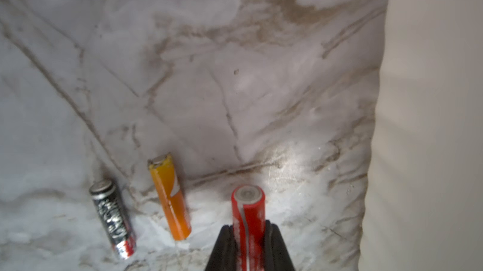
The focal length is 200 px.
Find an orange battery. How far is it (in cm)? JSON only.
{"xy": [160, 166], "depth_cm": 9.2}
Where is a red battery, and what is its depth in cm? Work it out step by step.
Pixel: (248, 196)
Edges: (235, 238), (263, 238)
Size in the image = 263 − 235 = 28 px
Actual size ≈ 1.1 cm
Depth = focal length × actual size ÷ size in the image = 200 × 1.1 ÷ 28 = 7.9 cm
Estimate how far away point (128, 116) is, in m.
0.091
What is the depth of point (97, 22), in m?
0.078
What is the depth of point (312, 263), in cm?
13.0
